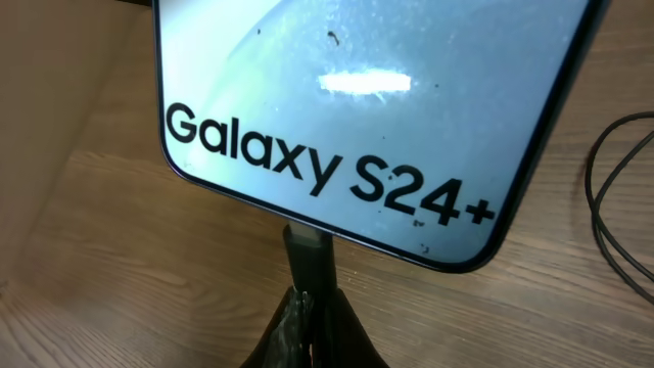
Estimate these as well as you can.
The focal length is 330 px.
Estimate the camera's range to the point at 541,54. Use m. Just the number.
0.044

Estimate the camera's range to the charger at pixel 310,260. Use m. Just the number.
0.083

Estimate the camera's range to the point at 135,256. Use m. Just the number.
0.542

Estimate the camera's range to the point at 195,241. Use m. Just the number.
0.502

Estimate the camera's range to the point at 272,333. Use m. Just the number.
0.066

Estimate the camera's range to the point at 477,288. Use m. Just the number.
0.336

How far is the point at 211,222 from me, looking through this camera? Use m. Just the number.
0.502

How far is the point at 64,284 from me, looking through this camera? Use m. Just the number.
0.589

